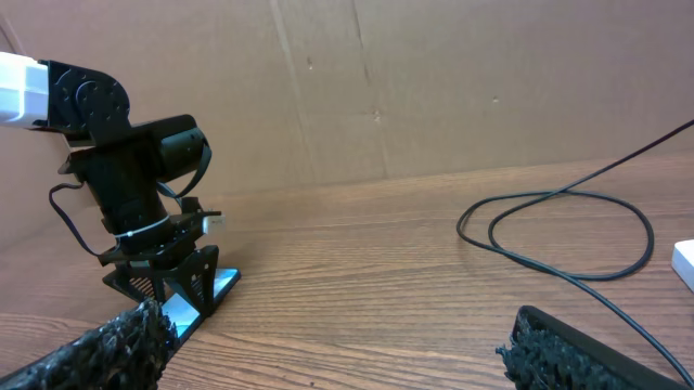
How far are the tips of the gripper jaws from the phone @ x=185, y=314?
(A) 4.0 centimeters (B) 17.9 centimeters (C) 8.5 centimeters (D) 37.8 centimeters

D

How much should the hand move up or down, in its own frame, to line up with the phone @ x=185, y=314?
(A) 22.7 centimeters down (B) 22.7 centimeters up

A

